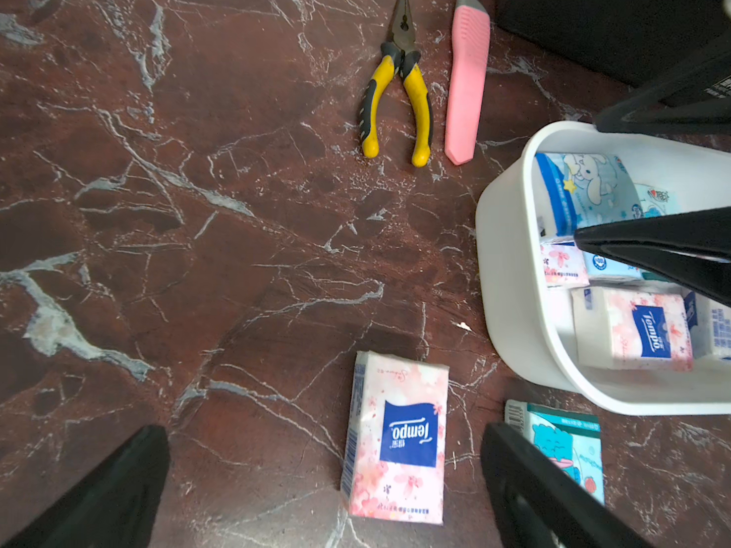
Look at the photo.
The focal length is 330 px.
Question: If I widen the canvas only on the side where the light blue cartoon pack at (x=581, y=196) lies relative to the gripper, do I extend the right or left edge?
Answer: Right

Question: If you cut the photo vertically between the light blue cartoon pack at (x=581, y=196) and the long pink bar at (x=467, y=82), would the long pink bar at (x=467, y=82) be on the right-hand piece?
Answer: No

